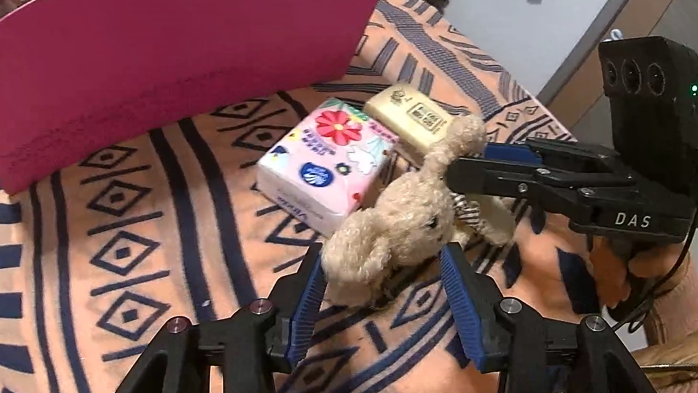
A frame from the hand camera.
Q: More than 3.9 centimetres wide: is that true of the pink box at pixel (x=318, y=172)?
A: Yes
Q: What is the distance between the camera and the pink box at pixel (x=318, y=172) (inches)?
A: It's 5.6 inches away.
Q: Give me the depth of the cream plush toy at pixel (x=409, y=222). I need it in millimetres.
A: I'd say 125 millimetres.
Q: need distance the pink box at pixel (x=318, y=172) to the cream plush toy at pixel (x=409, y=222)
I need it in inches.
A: Somewhere around 2.0 inches.
